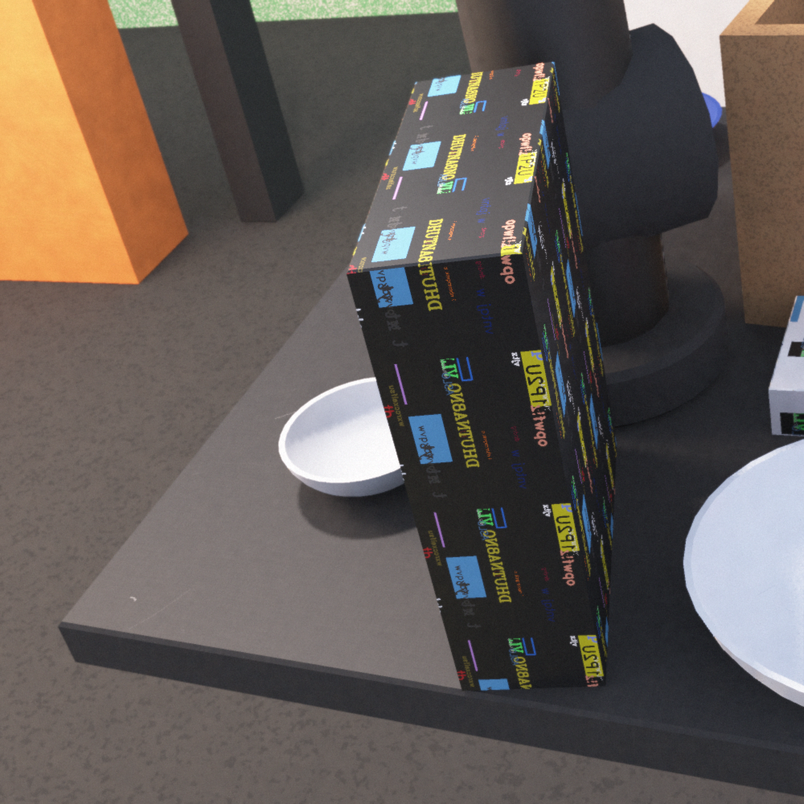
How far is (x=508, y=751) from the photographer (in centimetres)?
161.5

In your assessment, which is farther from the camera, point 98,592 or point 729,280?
point 729,280

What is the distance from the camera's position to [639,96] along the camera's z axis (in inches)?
25.64

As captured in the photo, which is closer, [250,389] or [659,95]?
[659,95]

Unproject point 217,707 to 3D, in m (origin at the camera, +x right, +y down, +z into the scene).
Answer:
(-0.241, 0.398, 1.781)

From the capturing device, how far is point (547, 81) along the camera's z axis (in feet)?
1.87

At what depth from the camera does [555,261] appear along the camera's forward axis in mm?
537

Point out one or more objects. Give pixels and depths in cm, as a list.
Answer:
- box (494,375): 48.7 cm

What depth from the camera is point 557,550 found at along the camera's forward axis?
532 mm

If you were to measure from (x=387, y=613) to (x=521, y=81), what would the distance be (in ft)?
0.82

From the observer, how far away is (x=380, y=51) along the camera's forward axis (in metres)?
3.66

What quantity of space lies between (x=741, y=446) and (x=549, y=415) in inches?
8.72

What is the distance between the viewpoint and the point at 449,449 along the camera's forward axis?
510 mm

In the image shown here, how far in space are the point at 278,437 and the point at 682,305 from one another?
0.777ft

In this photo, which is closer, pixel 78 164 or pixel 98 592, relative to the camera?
pixel 98 592

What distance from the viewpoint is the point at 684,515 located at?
0.65 m

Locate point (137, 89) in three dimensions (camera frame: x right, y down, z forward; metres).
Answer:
(-0.540, -0.637, 2.785)

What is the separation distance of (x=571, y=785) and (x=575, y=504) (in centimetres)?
110.6
